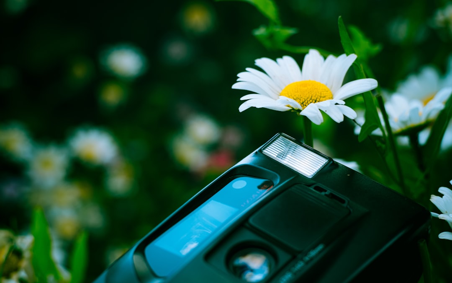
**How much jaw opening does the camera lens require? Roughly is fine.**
14 mm

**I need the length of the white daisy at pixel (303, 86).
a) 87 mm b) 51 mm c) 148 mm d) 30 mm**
b) 51 mm

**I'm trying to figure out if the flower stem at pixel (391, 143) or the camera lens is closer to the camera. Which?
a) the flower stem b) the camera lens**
b) the camera lens

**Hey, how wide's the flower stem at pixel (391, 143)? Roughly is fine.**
2 mm

